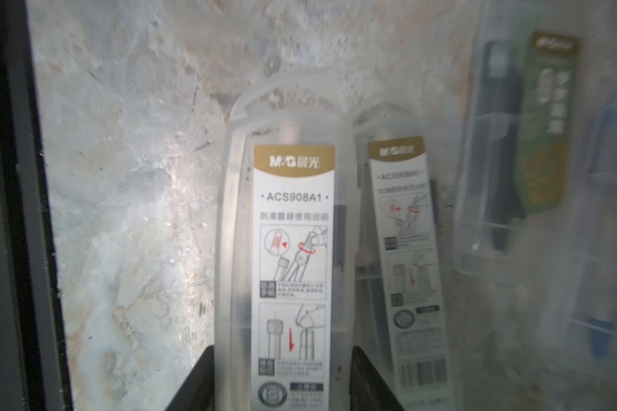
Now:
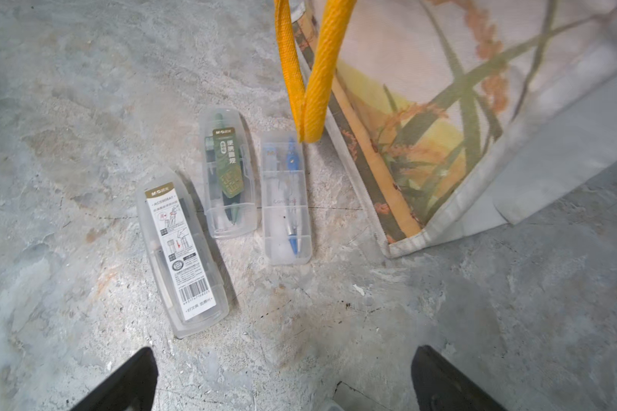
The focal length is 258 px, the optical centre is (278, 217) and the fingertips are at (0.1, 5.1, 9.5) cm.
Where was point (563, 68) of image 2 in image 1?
out of view
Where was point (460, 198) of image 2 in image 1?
out of view
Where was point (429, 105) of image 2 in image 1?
out of view
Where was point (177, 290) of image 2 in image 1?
[396, 364]
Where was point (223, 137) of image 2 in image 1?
[551, 59]
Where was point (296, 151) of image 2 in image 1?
out of view
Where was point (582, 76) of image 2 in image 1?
out of view
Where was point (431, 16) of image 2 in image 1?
out of view
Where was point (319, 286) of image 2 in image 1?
out of view
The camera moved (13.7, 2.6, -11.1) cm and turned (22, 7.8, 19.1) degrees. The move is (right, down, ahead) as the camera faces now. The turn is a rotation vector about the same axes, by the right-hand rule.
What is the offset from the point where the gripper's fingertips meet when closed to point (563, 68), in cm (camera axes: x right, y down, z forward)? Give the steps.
Same point in image 1: out of view, so can't triangulate
Depth by eye ≈ 9.9 cm
Right of the camera ≈ 11.0 cm
Down from the camera ≈ -5.4 cm
Offset = (right, down, depth) - fingertips = (11.0, -5.4, 9.9) - (0.1, 5.1, 9.5) = (10.9, -10.5, 0.4) cm
If I closed now, would that point be between the fingertips? no
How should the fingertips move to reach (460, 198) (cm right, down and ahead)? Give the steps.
Same point in image 1: out of view, so can't triangulate
Depth by eye ≈ 16.6 cm
Right of the camera = (x - centre x) × depth / focal length = (460 - 278) × 16.6 / 258 = 11.7 cm
Down from the camera = (y - centre y) × depth / focal length = (198 - 217) × 16.6 / 258 = -1.2 cm
Offset = (right, down, depth) - fingertips = (11.7, -1.2, 16.6) - (0.1, 5.1, 9.5) = (11.6, -6.3, 7.1) cm
If I closed now, would that point be between the fingertips? no
